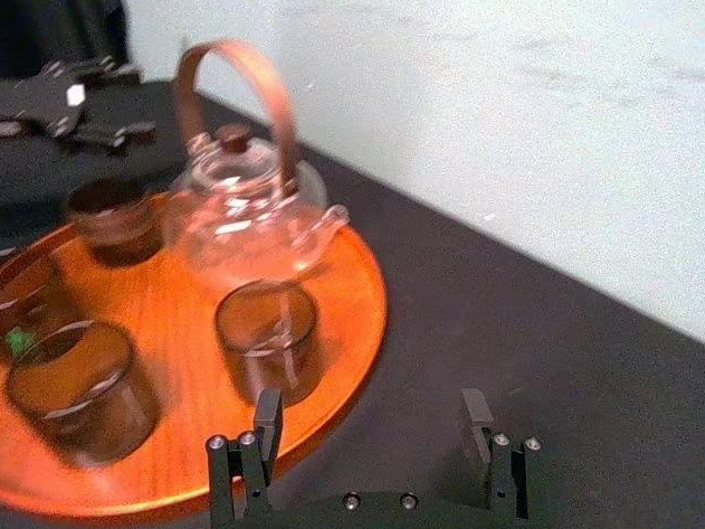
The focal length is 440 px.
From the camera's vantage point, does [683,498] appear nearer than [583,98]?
Yes

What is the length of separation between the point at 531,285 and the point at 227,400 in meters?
0.269

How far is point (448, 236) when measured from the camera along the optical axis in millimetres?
444

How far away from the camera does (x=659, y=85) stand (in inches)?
12.18

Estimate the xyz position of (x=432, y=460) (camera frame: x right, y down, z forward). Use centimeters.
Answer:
(4.9, 11.8, 26.3)

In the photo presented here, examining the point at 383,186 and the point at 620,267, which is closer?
the point at 620,267

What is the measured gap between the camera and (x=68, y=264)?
1.318 feet

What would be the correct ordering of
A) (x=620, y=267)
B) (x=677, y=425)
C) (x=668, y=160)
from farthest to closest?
1. (x=620, y=267)
2. (x=668, y=160)
3. (x=677, y=425)

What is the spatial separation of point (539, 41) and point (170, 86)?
0.665 metres

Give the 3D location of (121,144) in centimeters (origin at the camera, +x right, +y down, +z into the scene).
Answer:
(-18.9, -9.8, 36.0)

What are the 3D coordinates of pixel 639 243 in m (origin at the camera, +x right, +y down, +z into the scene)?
(0.241, -0.018, 0.365)

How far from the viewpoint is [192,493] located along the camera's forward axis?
0.750 ft

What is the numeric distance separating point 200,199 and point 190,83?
0.307 feet

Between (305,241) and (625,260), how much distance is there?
0.908 feet

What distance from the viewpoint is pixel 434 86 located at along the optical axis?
0.444 m

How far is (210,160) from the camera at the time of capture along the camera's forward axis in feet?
1.182

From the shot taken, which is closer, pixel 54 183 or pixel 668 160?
pixel 668 160

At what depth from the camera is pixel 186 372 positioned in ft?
1.020

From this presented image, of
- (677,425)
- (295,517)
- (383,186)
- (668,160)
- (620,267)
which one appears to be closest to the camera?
(295,517)

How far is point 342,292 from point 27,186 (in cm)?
41.7

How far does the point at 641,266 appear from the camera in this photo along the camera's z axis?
372mm

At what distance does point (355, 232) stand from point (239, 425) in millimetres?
229

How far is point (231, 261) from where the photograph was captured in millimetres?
352
